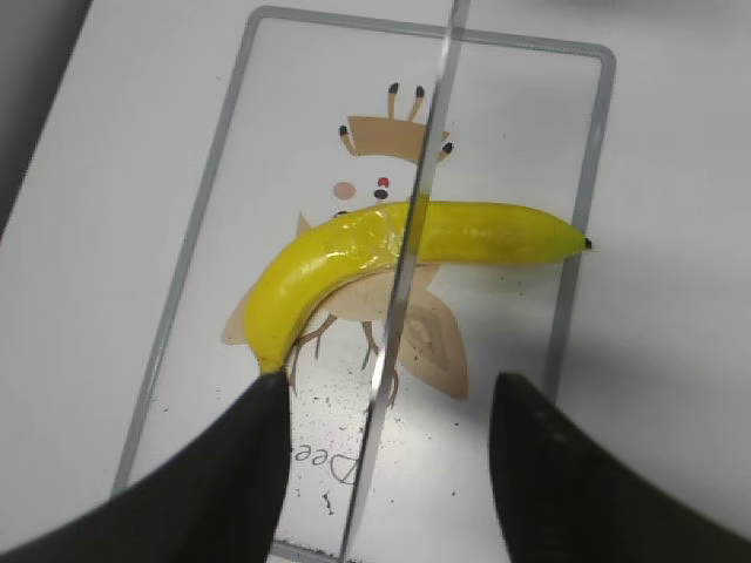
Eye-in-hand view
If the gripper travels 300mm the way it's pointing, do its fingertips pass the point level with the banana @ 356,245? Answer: yes
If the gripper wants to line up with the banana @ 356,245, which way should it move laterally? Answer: left
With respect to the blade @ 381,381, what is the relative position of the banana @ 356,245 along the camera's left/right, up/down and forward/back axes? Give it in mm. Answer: left 13mm, up 72mm and back 19mm
